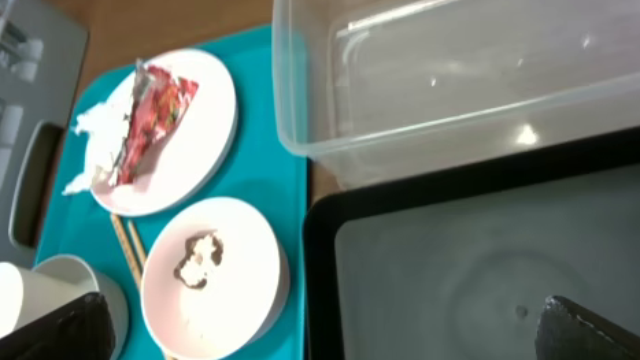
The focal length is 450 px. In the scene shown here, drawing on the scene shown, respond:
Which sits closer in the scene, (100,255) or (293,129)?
(293,129)

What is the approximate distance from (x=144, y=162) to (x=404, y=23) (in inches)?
11.62

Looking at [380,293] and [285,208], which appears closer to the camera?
[380,293]

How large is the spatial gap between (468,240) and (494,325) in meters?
0.058

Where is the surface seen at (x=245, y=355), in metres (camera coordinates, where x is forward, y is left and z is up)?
(0.354, 0.058, -0.136)

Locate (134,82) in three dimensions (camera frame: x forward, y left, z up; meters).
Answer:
(0.451, 0.190, 0.100)

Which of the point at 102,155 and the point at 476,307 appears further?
the point at 102,155

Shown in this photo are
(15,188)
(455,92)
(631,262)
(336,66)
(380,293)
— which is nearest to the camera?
(631,262)

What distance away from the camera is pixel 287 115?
11.72 inches

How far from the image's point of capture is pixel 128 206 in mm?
437

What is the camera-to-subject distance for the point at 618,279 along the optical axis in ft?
0.908

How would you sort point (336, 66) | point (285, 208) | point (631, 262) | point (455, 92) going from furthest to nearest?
point (336, 66), point (285, 208), point (455, 92), point (631, 262)

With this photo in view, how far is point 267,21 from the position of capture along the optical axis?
0.483 meters

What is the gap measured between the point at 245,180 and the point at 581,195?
27.1 cm

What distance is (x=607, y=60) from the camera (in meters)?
0.325

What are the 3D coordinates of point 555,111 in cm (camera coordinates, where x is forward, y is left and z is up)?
(24.4, -13.1, 3.8)

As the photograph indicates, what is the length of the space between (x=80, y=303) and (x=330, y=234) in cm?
27.5

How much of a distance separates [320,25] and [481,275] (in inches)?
10.04

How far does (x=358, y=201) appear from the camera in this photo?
1.106ft

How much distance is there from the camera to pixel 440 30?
388mm

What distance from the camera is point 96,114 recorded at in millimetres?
470

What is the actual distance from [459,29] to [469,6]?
26mm

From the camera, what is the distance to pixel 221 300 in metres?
0.362
